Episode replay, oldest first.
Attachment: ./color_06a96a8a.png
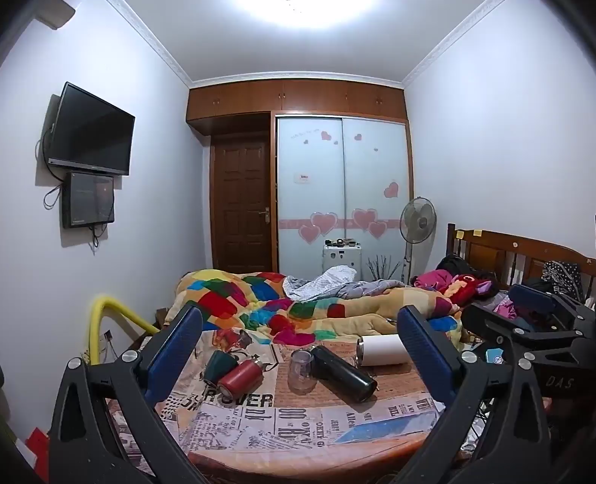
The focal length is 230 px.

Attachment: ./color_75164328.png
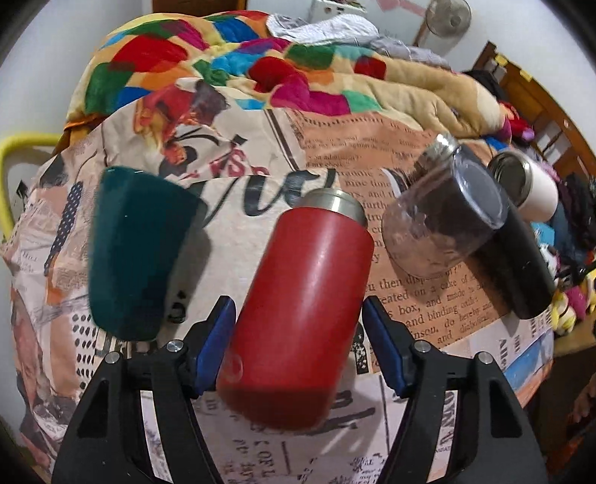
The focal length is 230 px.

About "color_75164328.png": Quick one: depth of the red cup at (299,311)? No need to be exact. 4 in
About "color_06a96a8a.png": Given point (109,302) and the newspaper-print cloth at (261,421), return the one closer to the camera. the newspaper-print cloth at (261,421)
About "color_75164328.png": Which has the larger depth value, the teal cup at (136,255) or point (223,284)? point (223,284)
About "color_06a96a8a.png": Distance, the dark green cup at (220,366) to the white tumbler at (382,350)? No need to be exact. 16 in
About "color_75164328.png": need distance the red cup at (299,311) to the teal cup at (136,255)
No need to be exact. 3 in
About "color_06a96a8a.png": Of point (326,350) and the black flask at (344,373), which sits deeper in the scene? point (326,350)
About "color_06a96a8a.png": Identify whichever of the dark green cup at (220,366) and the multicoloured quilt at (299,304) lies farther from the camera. the multicoloured quilt
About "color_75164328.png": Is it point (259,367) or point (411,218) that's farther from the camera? point (411,218)
